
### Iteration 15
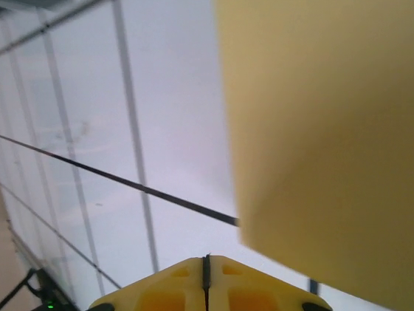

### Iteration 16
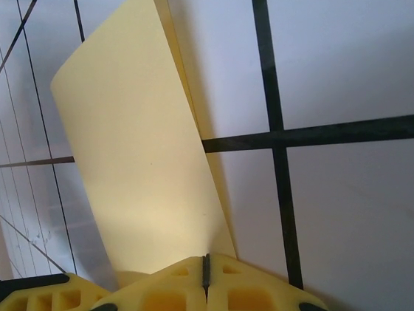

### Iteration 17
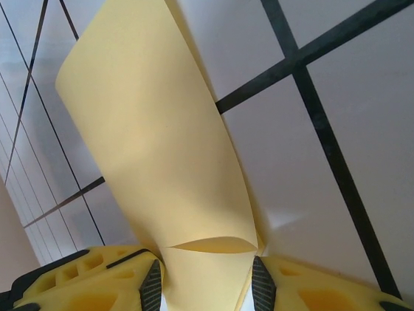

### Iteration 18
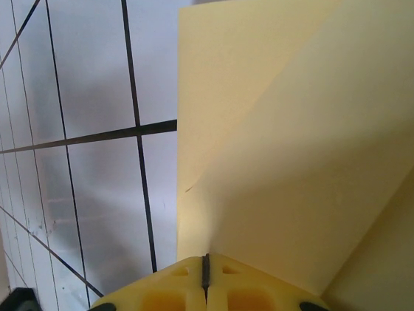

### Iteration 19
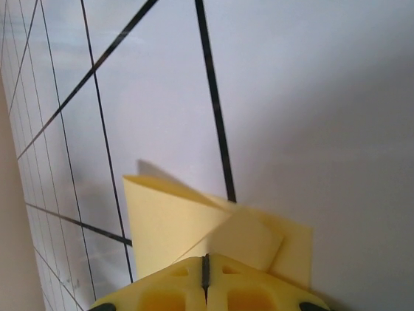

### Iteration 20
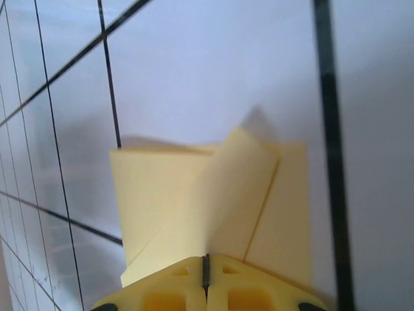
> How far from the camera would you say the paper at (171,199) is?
approx. 4.3 in
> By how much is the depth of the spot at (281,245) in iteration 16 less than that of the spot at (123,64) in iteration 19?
2.4 in
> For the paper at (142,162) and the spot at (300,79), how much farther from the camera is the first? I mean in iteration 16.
approx. 1.8 in
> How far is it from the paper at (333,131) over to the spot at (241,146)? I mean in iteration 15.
approx. 1.3 in
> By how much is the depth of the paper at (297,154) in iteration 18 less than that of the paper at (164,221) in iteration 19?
1.8 in
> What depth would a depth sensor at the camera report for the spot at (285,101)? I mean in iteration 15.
approx. 3.5 in
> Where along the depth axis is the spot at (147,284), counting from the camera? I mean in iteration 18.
approx. 2.8 in
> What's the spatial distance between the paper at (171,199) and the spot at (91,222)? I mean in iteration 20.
approx. 3.6 in
